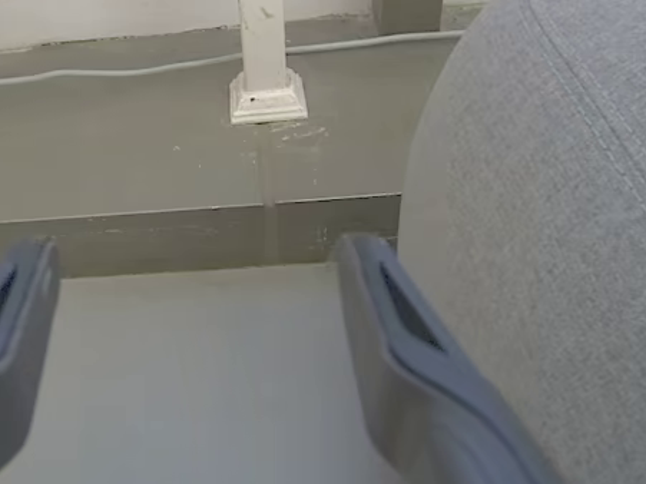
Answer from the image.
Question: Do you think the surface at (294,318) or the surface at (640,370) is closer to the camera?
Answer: surface at (640,370)

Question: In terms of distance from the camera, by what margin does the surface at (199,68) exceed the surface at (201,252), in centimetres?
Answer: 13.4

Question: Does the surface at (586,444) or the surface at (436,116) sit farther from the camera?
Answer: surface at (436,116)

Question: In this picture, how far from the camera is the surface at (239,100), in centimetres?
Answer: 65.1

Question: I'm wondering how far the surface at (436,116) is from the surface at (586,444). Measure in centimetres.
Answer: 18.2

